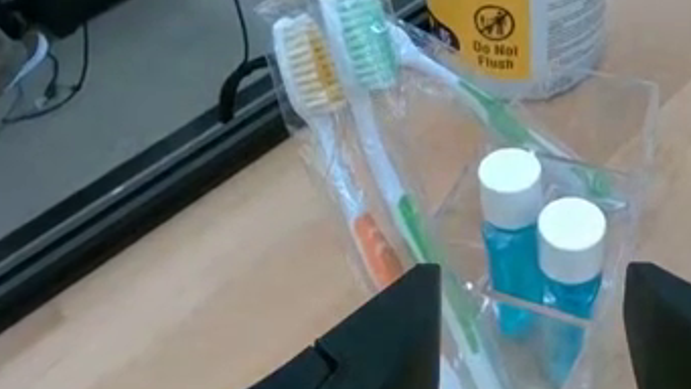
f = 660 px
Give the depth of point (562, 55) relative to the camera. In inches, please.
~14.2 inches.
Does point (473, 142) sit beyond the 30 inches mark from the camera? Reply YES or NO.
NO.
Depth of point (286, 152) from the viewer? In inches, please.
~15.8 inches.
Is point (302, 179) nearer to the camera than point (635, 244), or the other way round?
Point (635, 244).
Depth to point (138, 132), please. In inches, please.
~74.0 inches.
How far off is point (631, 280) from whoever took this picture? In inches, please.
~3.9 inches.
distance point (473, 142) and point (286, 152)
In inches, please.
~4.4 inches.
